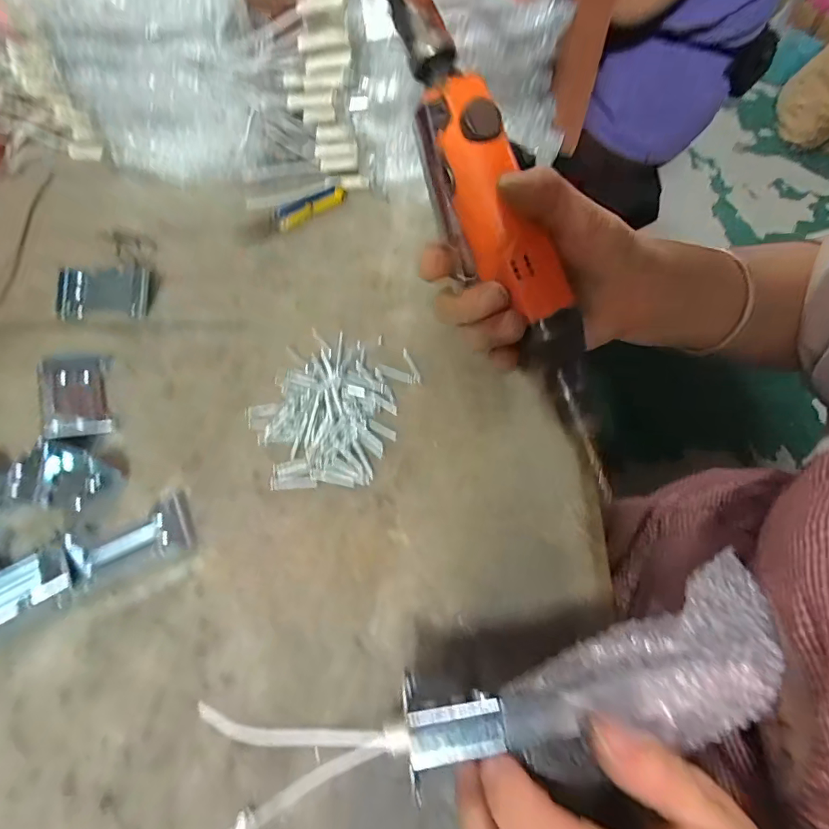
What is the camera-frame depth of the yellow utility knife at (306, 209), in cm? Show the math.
Opposite edges: (274, 223), (347, 194)
Actual size across the view ≈ 6.7 cm
Size in pixels = √((347 − 274)² + (223 − 194)²) = 79 px
Focal length ≈ 460 px
Distance = focal length × actual size / size in pixels = 460 × 6.7 / 79 = 39.0 cm
